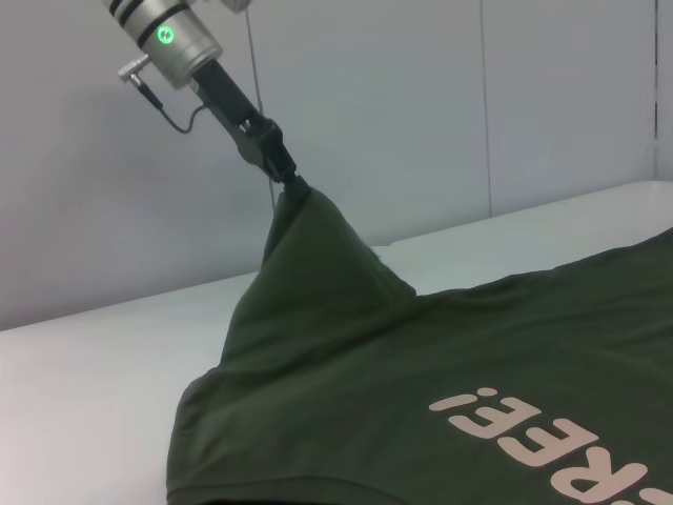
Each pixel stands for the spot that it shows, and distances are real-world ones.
Measured point to point, pixel [440, 376] and pixel [184, 407] are 7.4in apart.
From the lens, pixel [184, 407] is about 18.1in away.
Pixel [501, 441] lies at roughly 15.0in from the camera.
Pixel [616, 132] appears at a camera distance of 45.9in.
